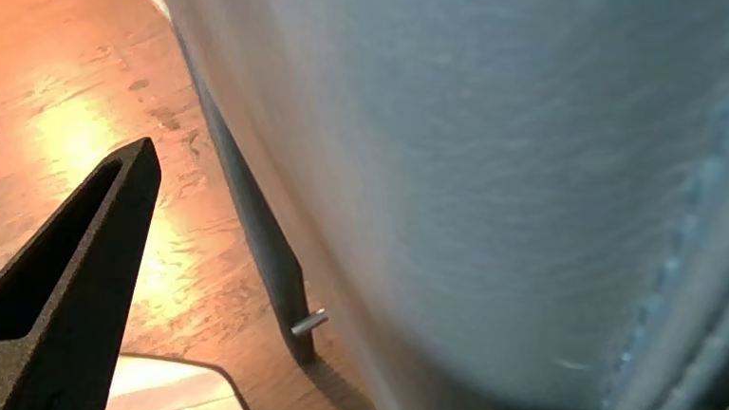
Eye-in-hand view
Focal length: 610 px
Input: how far the spot at (8, 103) from the spot at (108, 22)
(in inches)
Output: 10.6 inches
Input: What's the camera depth reading for the spot at (108, 22)? (in inches)
Output: 50.5 inches
Input: Tell me the distance from the viewpoint to the spot at (144, 110). (in inches)
Output: 43.3 inches
Input: Can you tell how far the spot at (219, 312) is from the camera? (in inches)
Output: 33.0 inches
Input: Could you check which is nearer to the camera, the spot at (8, 103) or the spot at (295, 409)?
Output: the spot at (295, 409)
Input: distance from camera to the spot at (121, 103)? (in inches)
Output: 44.0 inches
Input: The spot at (175, 150) — depth? (in inches)
Output: 40.4 inches
